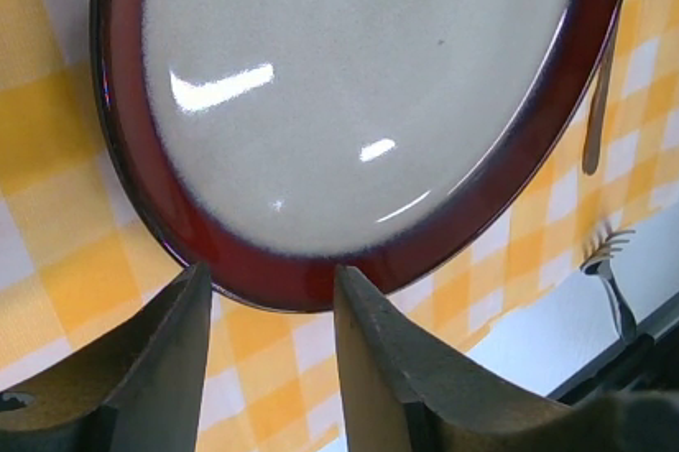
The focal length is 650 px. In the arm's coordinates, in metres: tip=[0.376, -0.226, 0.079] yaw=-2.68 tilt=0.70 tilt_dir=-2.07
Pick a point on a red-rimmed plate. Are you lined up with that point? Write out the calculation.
Red-rimmed plate: at (355, 0)
Spot straight below the gripper: (183, 203)
Offset right in the image ≈ 0.061 m
Offset up in the image ≈ 0.048 m
Image right, in the arm's axes = (cos(yaw), sin(yaw)) = (cos(-2.68), sin(-2.68)) = (-0.895, -0.445)
Image up, in the arm's axes = (-sin(yaw), cos(yaw)) = (0.445, -0.895)
Move = offset right × image right + offset up × image up = 0.061 × (-0.895, -0.445) + 0.048 × (0.445, -0.895) = (-0.033, -0.070) m
New position = tip + move = (0.376, -0.226) + (-0.033, -0.070) = (0.343, -0.296) m
Distance to move = √((-0.033)² + (-0.070)²) = 0.077 m
Lined up (within 0.02 m)? 0.077 ≥ 0.02, so no
